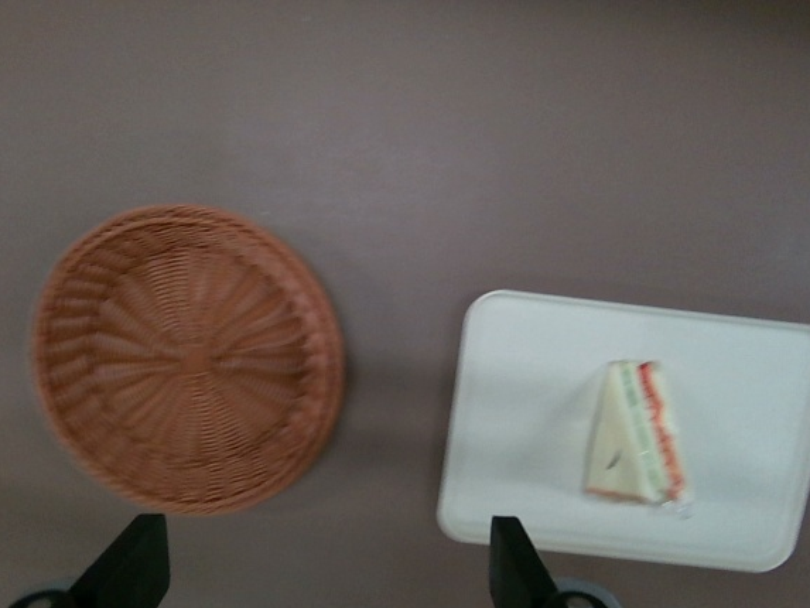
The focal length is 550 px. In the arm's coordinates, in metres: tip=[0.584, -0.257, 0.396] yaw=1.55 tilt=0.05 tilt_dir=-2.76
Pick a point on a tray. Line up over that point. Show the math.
Tray: at (526, 426)
Going straight down, the gripper lands at: (367, 350)
Error right in the picture: about 0.164 m
Error up in the picture: about -0.081 m
Picture right, in the arm's axes = (cos(yaw), sin(yaw)) = (cos(1.55), sin(1.55)) = (0.021, 1.000)
Picture up, in the arm's axes = (-sin(yaw), cos(yaw)) = (-1.000, 0.021)
Move = error right * picture right + error up * picture up = 0.164 * (0.021, 1.000) + (-0.081) * (-1.000, 0.021) = (0.084, 0.162) m
Target = tip + move = (0.584, -0.257) + (0.084, 0.162) = (0.668, -0.095) m
Distance to move = sqrt(0.084^2 + 0.162^2) = 0.182 m
Already lined up (within 0.02 m)? 0.182 >= 0.02, so no
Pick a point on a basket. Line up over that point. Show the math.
Basket: at (188, 361)
Going straight down, the gripper lands at: (367, 350)
Error right in the picture: about -0.179 m
Error up in the picture: about -0.009 m
Picture right, in the arm's axes = (cos(yaw), sin(yaw)) = (cos(1.55), sin(1.55)) = (0.021, 1.000)
Picture up, in the arm's axes = (-sin(yaw), cos(yaw)) = (-1.000, 0.021)
Move = error right * picture right + error up * picture up = -0.179 * (0.021, 1.000) + (-0.009) * (-1.000, 0.021) = (0.005, -0.179) m
Target = tip + move = (0.584, -0.257) + (0.005, -0.179) = (0.589, -0.436) m
Distance to move = sqrt(0.005^2 + (-0.179)^2) = 0.179 m
Already lined up (within 0.02 m)? 0.179 >= 0.02, so no
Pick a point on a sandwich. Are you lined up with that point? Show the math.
Sandwich: at (638, 453)
Going straight down, the gripper lands at: (367, 350)
Error right in the picture: about 0.247 m
Error up in the picture: about -0.087 m
Picture right, in the arm's axes = (cos(yaw), sin(yaw)) = (cos(1.55), sin(1.55)) = (0.021, 1.000)
Picture up, in the arm's axes = (-sin(yaw), cos(yaw)) = (-1.000, 0.021)
Move = error right * picture right + error up * picture up = 0.247 * (0.021, 1.000) + (-0.087) * (-1.000, 0.021) = (0.092, 0.245) m
Target = tip + move = (0.584, -0.257) + (0.092, 0.245) = (0.676, -0.012) m
Distance to move = sqrt(0.092^2 + 0.245^2) = 0.262 m
Lined up (within 0.02 m)? 0.262 >= 0.02, so no
